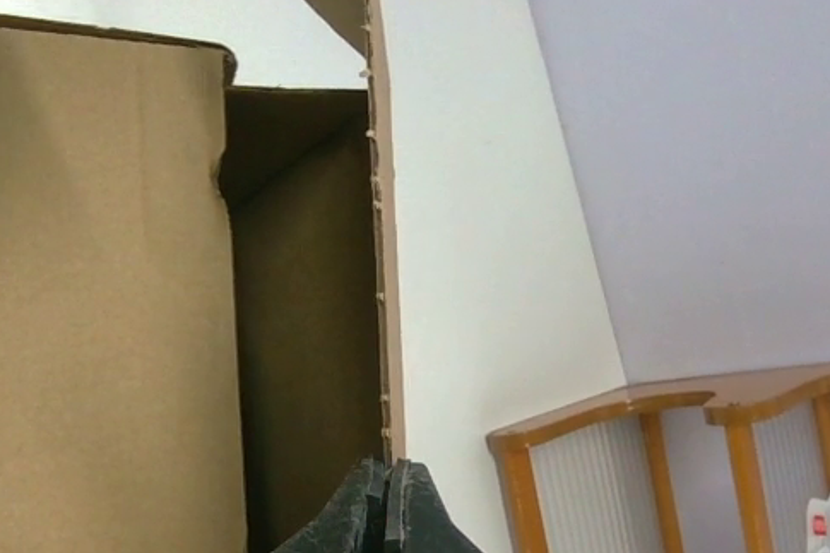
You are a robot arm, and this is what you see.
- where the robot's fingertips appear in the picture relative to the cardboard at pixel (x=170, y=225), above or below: Below
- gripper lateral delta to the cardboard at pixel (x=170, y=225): Left by 5.3 cm
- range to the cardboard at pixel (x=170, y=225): 17.2 cm
